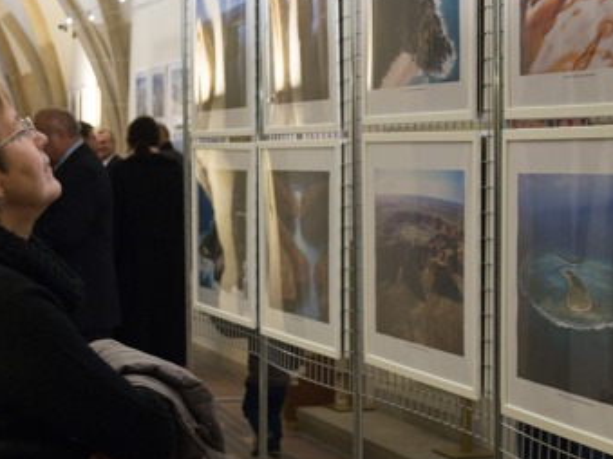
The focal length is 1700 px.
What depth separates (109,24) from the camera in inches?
690

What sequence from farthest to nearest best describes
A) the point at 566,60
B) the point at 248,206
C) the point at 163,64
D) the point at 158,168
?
1. the point at 163,64
2. the point at 158,168
3. the point at 248,206
4. the point at 566,60

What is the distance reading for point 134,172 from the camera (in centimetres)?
905

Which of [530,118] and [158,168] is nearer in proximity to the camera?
[530,118]

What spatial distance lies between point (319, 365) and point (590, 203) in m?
1.74

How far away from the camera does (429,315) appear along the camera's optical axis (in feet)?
12.8

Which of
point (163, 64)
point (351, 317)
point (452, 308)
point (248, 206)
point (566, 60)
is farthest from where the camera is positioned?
point (163, 64)

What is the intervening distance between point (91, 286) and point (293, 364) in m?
3.17

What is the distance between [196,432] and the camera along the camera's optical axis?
2.91 meters

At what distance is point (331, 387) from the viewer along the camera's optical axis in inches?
184

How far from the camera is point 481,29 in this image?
3.64m

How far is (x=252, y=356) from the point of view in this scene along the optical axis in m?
5.51

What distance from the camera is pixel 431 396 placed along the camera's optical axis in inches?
156

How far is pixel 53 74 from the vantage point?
21773mm

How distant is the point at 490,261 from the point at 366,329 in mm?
739

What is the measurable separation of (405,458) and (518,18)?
134 centimetres

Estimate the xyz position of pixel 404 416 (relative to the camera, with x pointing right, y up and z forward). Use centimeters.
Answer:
(24, -47, 424)

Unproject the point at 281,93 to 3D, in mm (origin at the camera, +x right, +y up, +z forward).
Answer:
(-74, 397, 4942)

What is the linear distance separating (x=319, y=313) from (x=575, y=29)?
1.68 meters

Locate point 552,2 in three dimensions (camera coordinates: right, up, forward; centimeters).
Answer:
(47, 43, 324)

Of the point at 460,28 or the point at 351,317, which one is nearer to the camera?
the point at 460,28

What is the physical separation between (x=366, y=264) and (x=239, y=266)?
121 cm

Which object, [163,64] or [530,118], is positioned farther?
[163,64]
